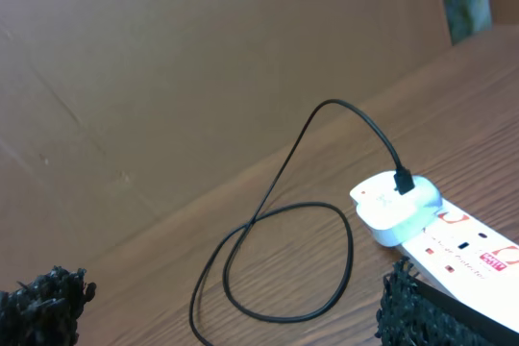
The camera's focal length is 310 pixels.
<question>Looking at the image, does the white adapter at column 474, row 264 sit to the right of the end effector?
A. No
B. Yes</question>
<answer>B</answer>
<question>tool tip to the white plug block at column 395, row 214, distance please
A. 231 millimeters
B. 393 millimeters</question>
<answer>A</answer>
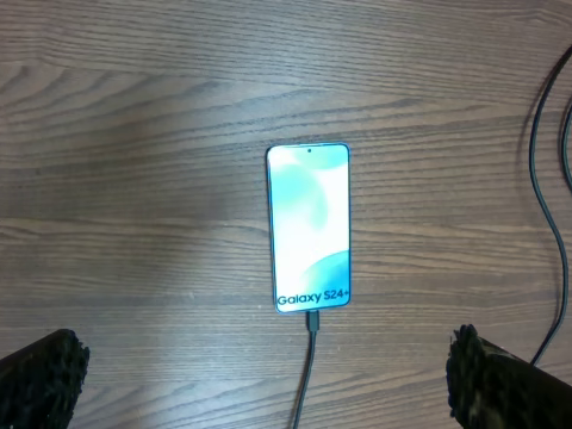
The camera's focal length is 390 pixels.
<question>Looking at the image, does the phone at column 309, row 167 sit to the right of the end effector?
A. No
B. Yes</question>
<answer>B</answer>
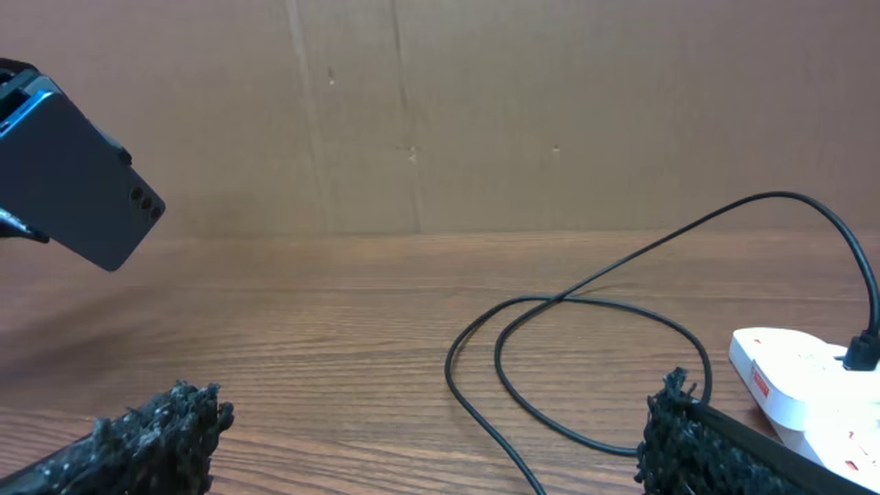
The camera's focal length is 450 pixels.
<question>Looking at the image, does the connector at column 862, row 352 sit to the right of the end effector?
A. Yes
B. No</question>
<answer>A</answer>
